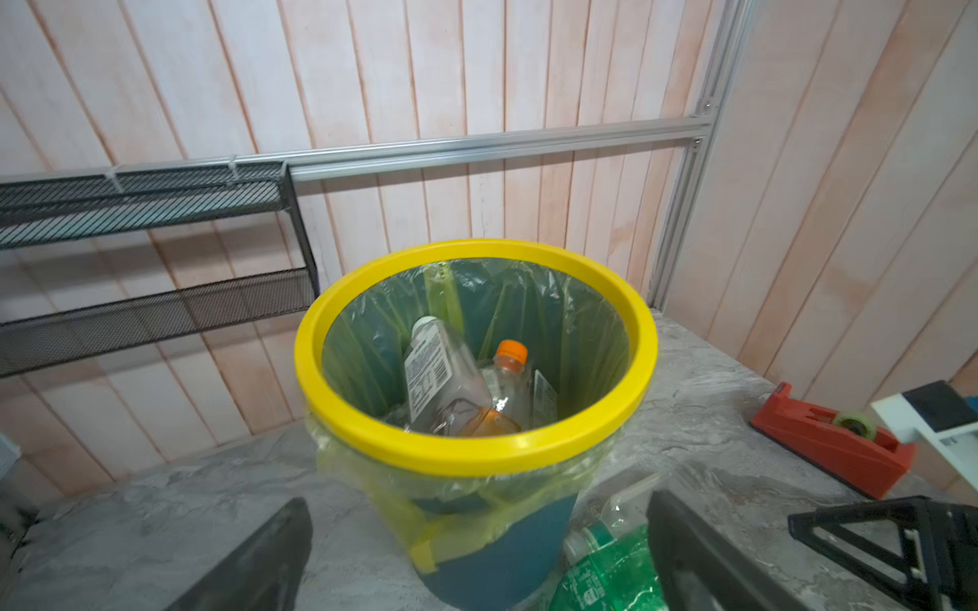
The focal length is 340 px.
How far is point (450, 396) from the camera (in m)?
0.26
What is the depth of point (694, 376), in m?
0.64
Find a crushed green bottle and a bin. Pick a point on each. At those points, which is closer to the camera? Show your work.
Crushed green bottle: pixel (613, 582), depth ≈ 33.0 cm
Bin: pixel (473, 501), depth ≈ 19.0 cm
Depths: 19.0 < 33.0
Closer to the camera: bin
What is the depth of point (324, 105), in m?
0.43
